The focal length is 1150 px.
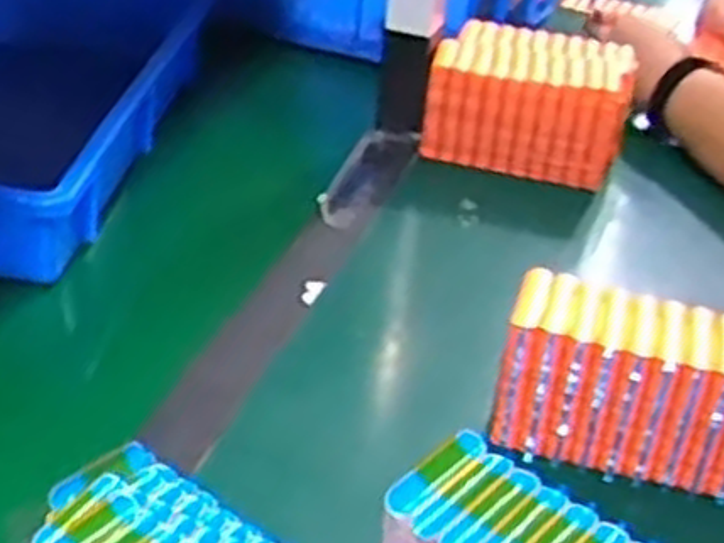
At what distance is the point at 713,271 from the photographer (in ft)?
3.006

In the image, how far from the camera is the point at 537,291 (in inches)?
26.79

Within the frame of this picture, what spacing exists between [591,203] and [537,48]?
0.158 m

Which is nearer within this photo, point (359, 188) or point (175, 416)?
point (175, 416)

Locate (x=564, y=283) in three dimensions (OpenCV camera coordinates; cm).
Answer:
(11.7, 0.7, 67.3)

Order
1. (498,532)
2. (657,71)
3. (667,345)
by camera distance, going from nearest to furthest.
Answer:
(498,532), (667,345), (657,71)

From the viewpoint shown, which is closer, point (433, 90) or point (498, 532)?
point (498, 532)

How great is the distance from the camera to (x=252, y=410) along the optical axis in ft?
2.295

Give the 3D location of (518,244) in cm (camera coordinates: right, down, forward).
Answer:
(12.4, -2.2, 92.0)

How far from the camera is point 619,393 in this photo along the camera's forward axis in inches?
25.16

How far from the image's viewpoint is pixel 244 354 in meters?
0.752

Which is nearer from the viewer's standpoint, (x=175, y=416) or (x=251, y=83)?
(x=175, y=416)

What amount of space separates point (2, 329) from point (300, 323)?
217 millimetres

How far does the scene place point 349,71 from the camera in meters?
1.220

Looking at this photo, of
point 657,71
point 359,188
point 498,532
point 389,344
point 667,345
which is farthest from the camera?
point 657,71

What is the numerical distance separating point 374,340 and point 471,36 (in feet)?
1.198

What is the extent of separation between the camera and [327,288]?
799mm

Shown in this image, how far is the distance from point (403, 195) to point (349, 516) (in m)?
0.335

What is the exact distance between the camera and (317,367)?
749 mm

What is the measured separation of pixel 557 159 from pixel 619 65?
0.357 ft

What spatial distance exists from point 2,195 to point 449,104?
0.402 metres

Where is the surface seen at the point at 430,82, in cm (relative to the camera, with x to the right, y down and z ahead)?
(5.8, -16.1, 97.9)

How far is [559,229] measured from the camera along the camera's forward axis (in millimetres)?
948
